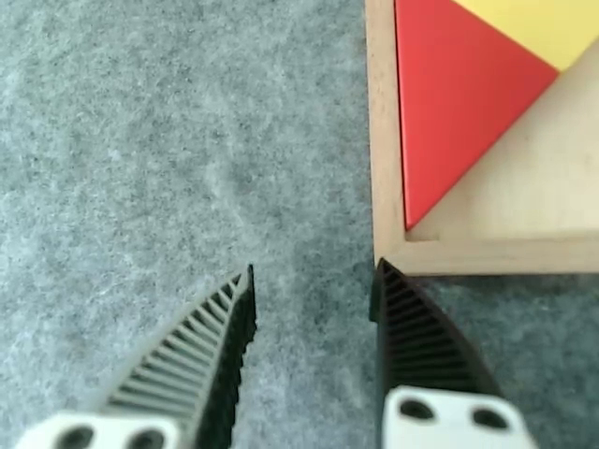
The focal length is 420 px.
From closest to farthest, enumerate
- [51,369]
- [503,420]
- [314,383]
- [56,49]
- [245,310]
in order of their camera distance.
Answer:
[503,420]
[245,310]
[314,383]
[51,369]
[56,49]

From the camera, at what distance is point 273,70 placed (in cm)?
16.4

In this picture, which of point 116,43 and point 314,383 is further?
point 116,43

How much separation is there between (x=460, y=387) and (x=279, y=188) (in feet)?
0.32

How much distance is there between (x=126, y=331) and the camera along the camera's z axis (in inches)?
6.22

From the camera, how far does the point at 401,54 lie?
14.3 centimetres

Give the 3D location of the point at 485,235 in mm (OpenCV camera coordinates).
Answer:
(60, 3, 136)

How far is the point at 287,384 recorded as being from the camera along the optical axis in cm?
14.2

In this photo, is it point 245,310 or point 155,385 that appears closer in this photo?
point 155,385

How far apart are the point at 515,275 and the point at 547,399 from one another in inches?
1.48

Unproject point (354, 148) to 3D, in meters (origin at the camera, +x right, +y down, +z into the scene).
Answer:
(0.020, -0.028, 0.152)

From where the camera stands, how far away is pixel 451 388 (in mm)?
78

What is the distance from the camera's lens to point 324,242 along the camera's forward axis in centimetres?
14.8

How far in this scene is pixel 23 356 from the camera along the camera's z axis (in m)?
0.17

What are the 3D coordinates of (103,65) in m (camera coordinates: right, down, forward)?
(-0.083, -0.068, 0.180)

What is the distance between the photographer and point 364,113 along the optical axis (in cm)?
15.3

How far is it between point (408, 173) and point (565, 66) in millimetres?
58

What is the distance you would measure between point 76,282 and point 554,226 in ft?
0.56

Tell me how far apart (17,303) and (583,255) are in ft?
0.67

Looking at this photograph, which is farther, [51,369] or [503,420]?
[51,369]

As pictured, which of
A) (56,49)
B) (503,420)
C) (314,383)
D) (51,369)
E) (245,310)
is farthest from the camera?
(56,49)

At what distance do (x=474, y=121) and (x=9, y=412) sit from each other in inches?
7.87

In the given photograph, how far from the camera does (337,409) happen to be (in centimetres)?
13.8
